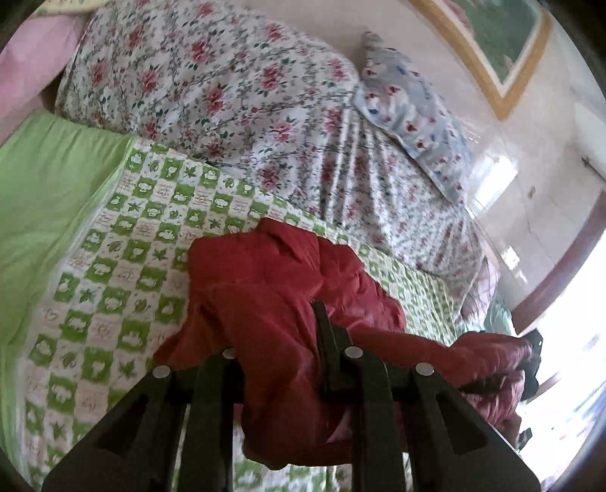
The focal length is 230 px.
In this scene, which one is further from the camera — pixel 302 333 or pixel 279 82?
pixel 279 82

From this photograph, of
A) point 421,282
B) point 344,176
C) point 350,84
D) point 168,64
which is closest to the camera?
point 168,64

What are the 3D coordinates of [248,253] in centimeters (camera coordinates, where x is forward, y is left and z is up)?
(34.2, 6.4, -0.8)

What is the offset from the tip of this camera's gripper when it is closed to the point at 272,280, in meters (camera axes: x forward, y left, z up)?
(0.192, 0.027, -0.011)

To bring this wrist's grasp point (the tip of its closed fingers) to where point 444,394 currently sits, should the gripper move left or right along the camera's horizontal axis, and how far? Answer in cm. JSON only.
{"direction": "right", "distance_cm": 4.9}

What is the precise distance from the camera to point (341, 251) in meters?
0.495

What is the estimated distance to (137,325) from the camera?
24.1 centimetres

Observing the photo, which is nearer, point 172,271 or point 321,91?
point 172,271

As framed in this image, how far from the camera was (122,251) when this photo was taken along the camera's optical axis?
29.0 centimetres

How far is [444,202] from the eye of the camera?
27.05 inches

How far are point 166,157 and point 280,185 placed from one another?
9.92 inches

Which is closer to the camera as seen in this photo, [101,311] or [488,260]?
[101,311]

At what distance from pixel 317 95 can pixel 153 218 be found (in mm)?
376

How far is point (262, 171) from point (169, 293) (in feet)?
1.020

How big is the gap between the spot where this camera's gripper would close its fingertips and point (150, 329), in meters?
0.231

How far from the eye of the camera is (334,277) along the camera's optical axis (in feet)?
1.359

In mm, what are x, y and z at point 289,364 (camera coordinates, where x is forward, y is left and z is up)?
(81, 1, -45)

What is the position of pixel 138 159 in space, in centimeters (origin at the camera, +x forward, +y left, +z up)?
(36.4, 30.3, 17.4)

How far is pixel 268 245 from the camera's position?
0.381 meters

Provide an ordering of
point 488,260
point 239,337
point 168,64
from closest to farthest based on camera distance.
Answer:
point 239,337 < point 168,64 < point 488,260

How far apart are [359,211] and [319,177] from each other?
0.166 metres

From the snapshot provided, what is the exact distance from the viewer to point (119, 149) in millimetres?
337

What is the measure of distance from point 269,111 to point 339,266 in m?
0.328

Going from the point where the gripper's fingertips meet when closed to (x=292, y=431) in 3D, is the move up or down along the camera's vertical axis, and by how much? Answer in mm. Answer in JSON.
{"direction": "down", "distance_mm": 28}

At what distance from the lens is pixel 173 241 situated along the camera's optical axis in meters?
0.361

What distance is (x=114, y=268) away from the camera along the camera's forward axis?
0.877 feet

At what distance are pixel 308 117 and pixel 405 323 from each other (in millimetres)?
472
